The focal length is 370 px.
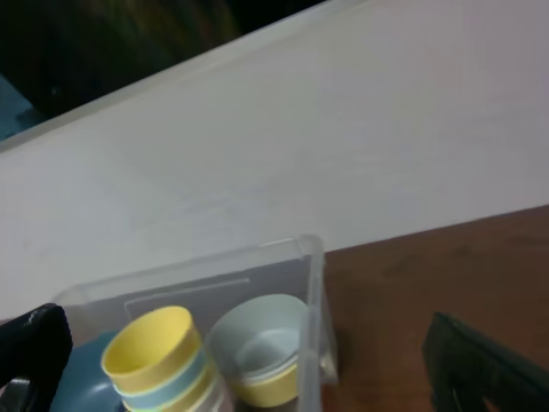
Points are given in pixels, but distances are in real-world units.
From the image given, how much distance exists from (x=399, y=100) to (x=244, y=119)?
22.8 centimetres

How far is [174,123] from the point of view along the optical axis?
59.8 centimetres

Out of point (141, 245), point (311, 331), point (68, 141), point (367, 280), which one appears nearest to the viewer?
point (311, 331)

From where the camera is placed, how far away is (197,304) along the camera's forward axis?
1.555 ft

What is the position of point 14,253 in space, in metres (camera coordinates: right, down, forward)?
(-0.574, 0.105, 0.766)

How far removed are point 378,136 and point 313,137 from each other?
9.3 cm

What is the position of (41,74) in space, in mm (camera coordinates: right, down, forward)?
(-445, -251, 667)

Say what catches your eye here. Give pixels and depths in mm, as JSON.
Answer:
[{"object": "yellow cup", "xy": [151, 341], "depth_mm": 303}]

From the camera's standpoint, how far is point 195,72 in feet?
1.85

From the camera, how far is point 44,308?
0.08 metres

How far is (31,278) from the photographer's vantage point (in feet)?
2.58

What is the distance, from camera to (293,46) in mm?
531

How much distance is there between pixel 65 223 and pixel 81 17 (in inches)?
15.28

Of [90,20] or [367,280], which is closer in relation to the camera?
[367,280]

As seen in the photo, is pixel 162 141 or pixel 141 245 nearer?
pixel 162 141

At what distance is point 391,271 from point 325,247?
13.2 cm

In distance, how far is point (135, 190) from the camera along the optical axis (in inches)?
25.88

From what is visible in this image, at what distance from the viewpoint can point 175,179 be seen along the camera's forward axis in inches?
25.03
